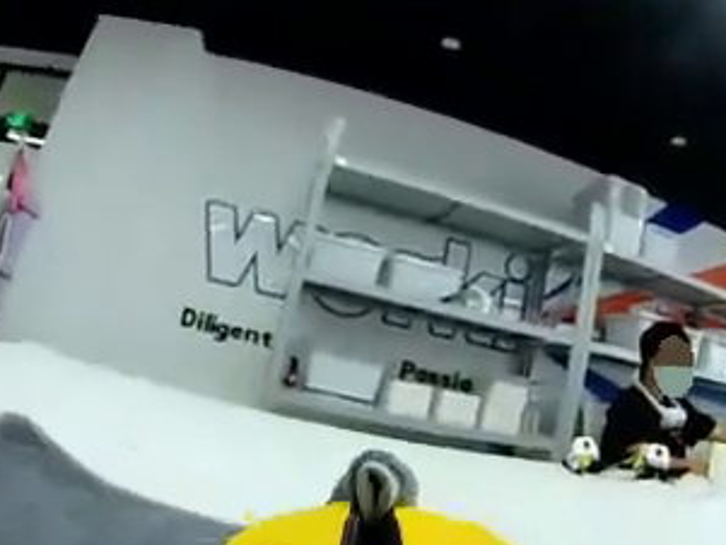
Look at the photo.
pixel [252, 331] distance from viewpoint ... 2.77 metres.
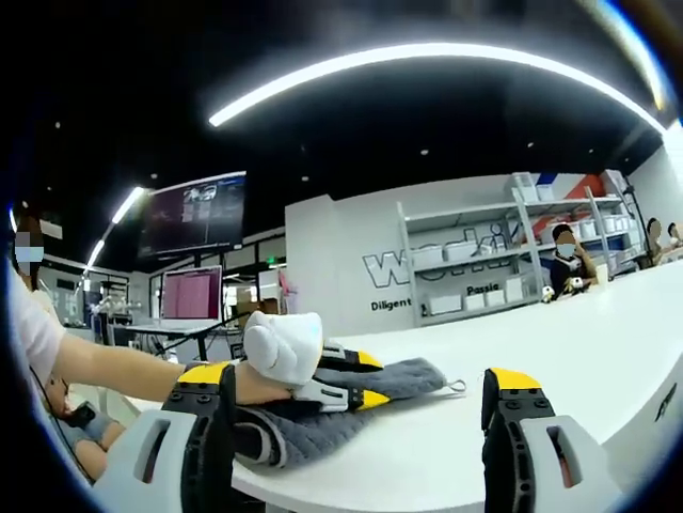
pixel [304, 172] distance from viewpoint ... 2.80 metres.
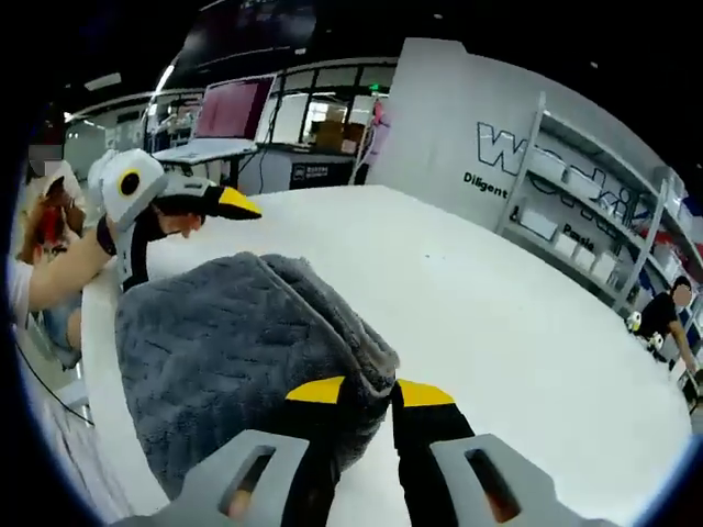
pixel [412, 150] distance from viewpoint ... 2.30 metres.
